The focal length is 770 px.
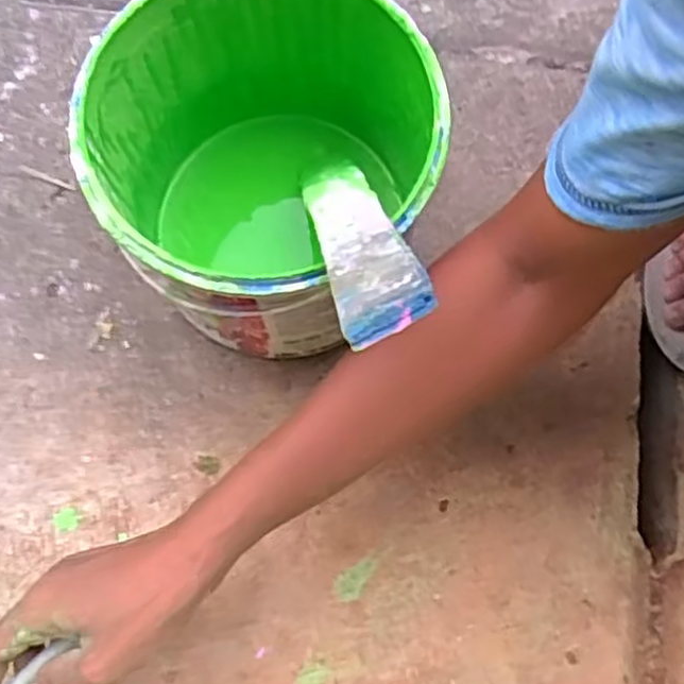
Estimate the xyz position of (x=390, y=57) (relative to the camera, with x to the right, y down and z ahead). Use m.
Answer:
(0.027, -0.161, 0.420)

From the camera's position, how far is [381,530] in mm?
518

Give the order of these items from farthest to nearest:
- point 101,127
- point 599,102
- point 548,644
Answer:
point 548,644 > point 101,127 > point 599,102

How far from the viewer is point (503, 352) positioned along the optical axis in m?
0.390

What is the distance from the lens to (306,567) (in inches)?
20.13

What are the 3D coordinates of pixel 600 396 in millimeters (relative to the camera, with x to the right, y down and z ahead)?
(180, 36, 536)

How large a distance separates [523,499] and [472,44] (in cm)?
36.3

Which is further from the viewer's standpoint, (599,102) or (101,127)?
(101,127)

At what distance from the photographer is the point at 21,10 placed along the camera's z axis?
0.601 metres

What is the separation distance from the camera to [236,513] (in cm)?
38.2

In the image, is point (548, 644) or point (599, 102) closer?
point (599, 102)

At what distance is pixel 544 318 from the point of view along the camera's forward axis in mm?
385

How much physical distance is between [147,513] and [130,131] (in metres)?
0.244

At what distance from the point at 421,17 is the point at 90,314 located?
374 millimetres

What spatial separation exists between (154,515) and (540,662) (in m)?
0.261

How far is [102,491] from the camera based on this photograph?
20.52 inches

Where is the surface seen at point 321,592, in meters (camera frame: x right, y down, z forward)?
(-0.012, 0.155, 0.508)

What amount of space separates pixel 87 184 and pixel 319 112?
0.716 feet

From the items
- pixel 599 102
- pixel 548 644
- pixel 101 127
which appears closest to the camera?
pixel 599 102

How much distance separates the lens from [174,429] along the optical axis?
528mm

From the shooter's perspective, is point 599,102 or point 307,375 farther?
point 307,375

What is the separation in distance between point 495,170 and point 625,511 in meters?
0.258

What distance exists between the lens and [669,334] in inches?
21.11
